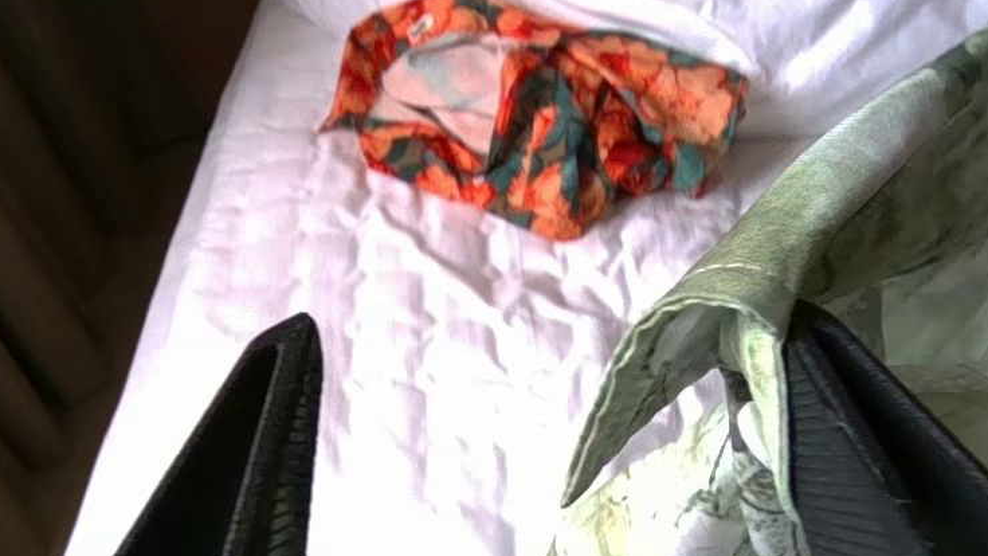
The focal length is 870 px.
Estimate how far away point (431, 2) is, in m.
0.94
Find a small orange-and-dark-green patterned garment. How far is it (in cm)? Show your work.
Location: (534, 116)
Endpoints: (497, 214), (562, 25)
Size in pixels = √((562 - 497)² + (214 - 25)²) = 200 px
Physical size ≈ 20.0 cm
Distance from the camera = focal length · physical size / size in pixels = 870 · 20.0 / 200 = 87.0 cm
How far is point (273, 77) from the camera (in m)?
1.09
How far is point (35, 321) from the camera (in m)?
1.42
